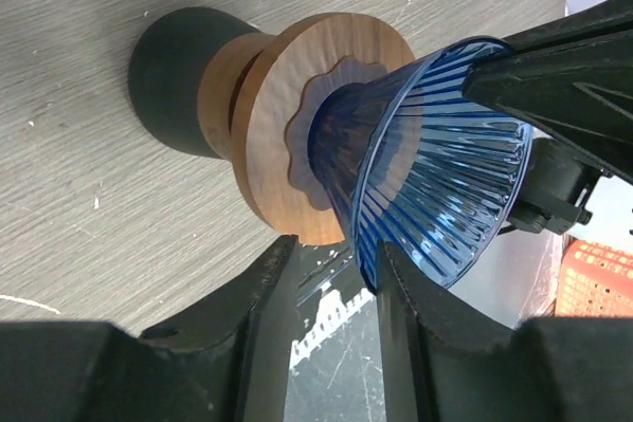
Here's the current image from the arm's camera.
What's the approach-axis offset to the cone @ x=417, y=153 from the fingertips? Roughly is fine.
2 inches

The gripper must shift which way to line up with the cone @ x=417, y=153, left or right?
Right

